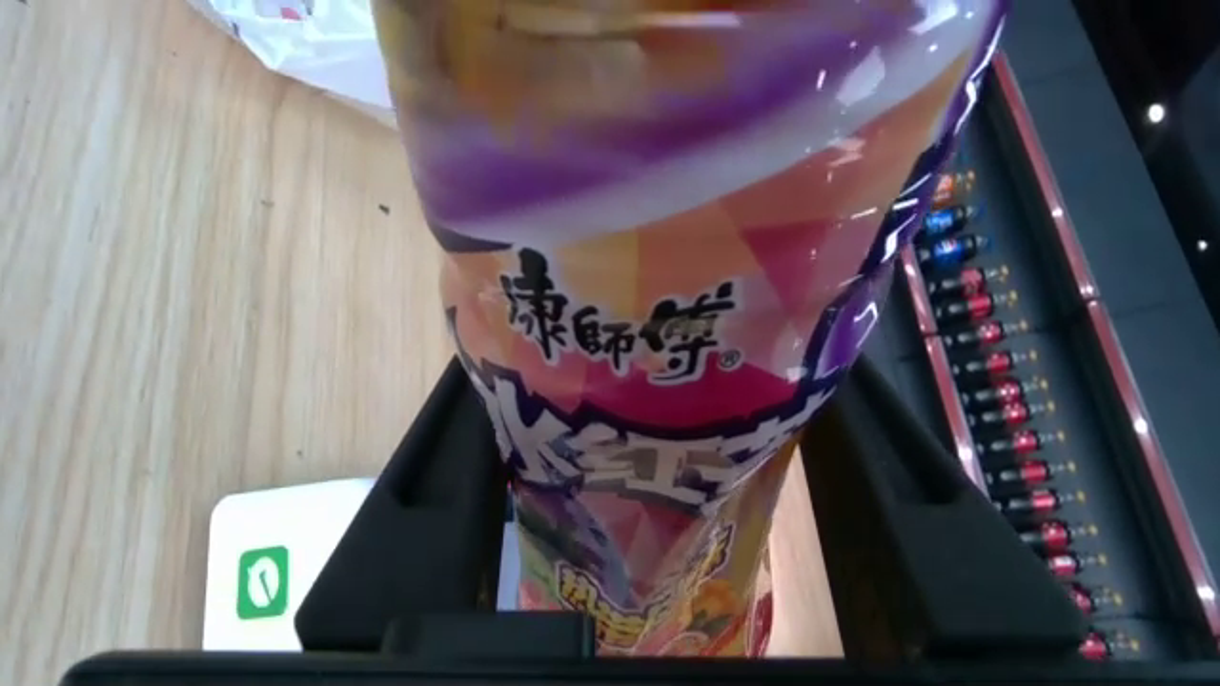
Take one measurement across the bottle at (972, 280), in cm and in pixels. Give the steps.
Real span ~ 26.9 cm
Endpoints: (930, 291), (1007, 272)
Span in the image = sqrt((1007 - 930)**2 + (291 - 272)**2) = 79 px
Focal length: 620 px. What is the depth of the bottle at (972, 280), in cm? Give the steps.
Distance from the camera = focal length * real span / span in the image = 620 * 26.9 / 79 = 211.1 cm
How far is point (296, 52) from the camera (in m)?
0.20
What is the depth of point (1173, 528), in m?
1.85
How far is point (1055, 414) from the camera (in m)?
2.03
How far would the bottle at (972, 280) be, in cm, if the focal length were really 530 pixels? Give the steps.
Distance from the camera = focal length * real span / span in the image = 530 * 26.9 / 79 = 180.5 cm
